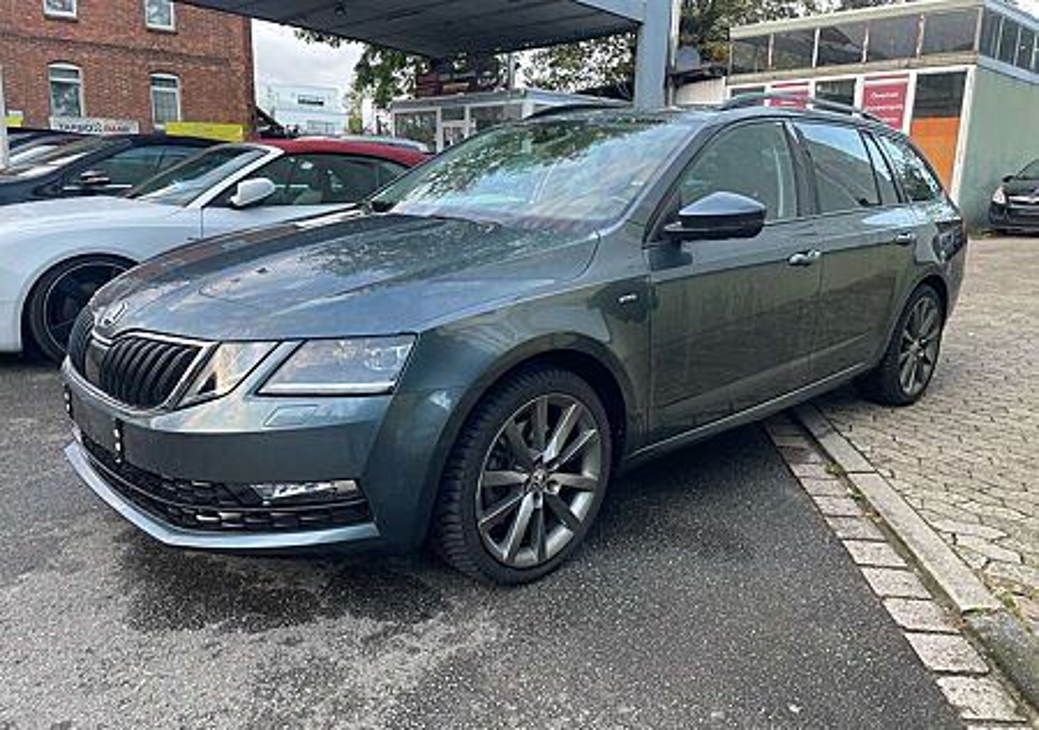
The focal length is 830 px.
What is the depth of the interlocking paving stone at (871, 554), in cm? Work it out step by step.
Endpoints: (843, 542), (906, 565)
Real size ~ 25.8 cm
Size in pixels = sqrt((906 - 843)**2 + (565 - 542)**2) = 67 px
Distance = focal length * real size / size in pixels = 830 * 25.8 / 67 = 319.6 cm
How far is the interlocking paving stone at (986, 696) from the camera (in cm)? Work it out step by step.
Endpoints: (936, 680), (1026, 719)
Real size ~ 27.8 cm
Size in pixels = sqrt((1026 - 936)**2 + (719 - 680)**2) = 98 px
Distance = focal length * real size / size in pixels = 830 * 27.8 / 98 = 235.4 cm
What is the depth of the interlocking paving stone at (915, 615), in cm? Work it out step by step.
Endpoints: (883, 602), (956, 629)
Real size ~ 25.8 cm
Size in pixels = sqrt((956 - 883)**2 + (629 - 602)**2) = 78 px
Distance = focal length * real size / size in pixels = 830 * 25.8 / 78 = 274.5 cm
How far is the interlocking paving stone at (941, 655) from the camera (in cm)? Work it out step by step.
Endpoints: (904, 634), (987, 671)
Real size ~ 28.1 cm
Size in pixels = sqrt((987 - 904)**2 + (671 - 634)**2) = 91 px
Distance = focal length * real size / size in pixels = 830 * 28.1 / 91 = 256.3 cm
